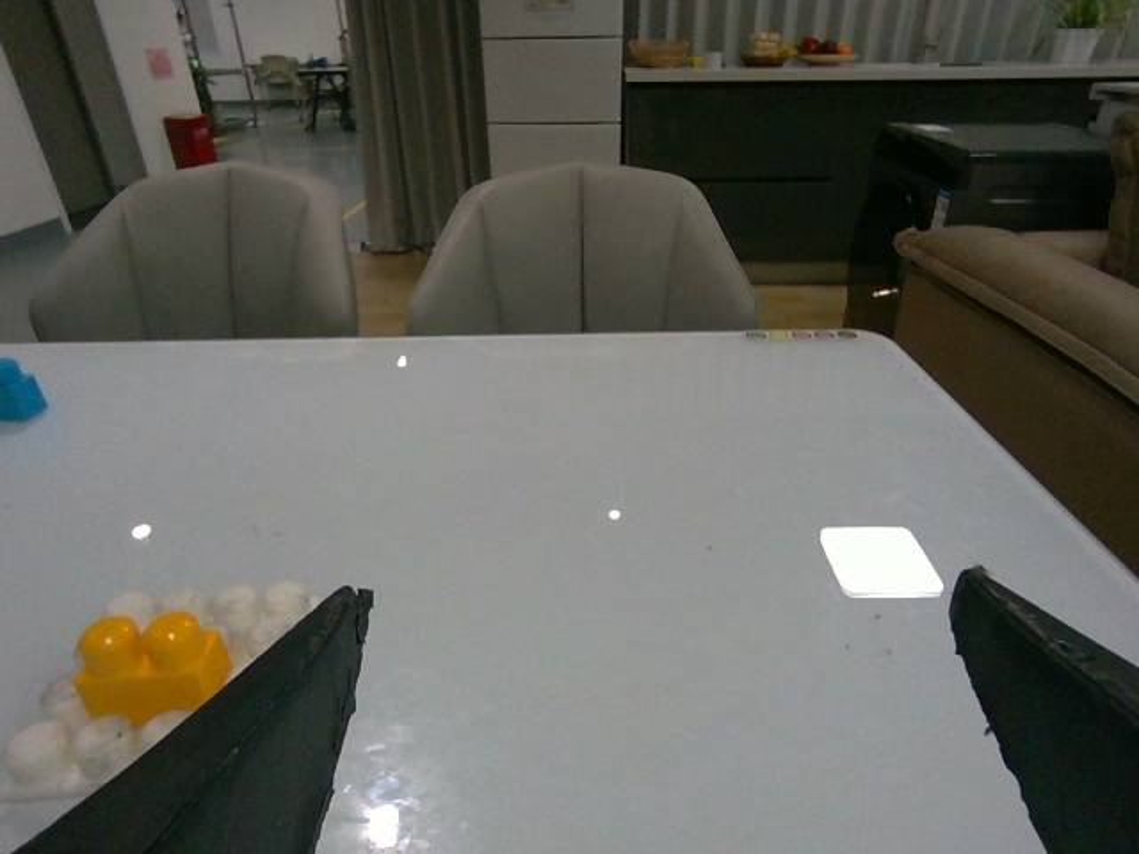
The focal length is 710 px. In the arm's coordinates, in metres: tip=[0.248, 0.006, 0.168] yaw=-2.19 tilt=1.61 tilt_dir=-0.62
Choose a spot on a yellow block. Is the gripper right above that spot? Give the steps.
Yellow block: pixel (155, 671)
Spot straight below the gripper: below the picture
Offset right in the picture ≈ -0.227 m
Offset up in the picture ≈ 0.183 m
Picture right, in the arm's axes = (cos(yaw), sin(yaw)) = (cos(-2.19), sin(-2.19)) = (-0.580, -0.814)
Picture up, in the arm's axes = (-sin(yaw), cos(yaw)) = (0.814, -0.580)
Move = offset right × picture right + offset up × picture up = -0.227 × (-0.580, -0.814) + 0.183 × (0.814, -0.580) = (0.281, 0.079) m
Target = tip + move = (0.248, 0.006) + (0.281, 0.079) = (0.529, 0.085) m
Length of the move = √(0.281² + 0.079²) = 0.292 m
Lined up (within 0.02 m)? 0.292 ≥ 0.02, so no
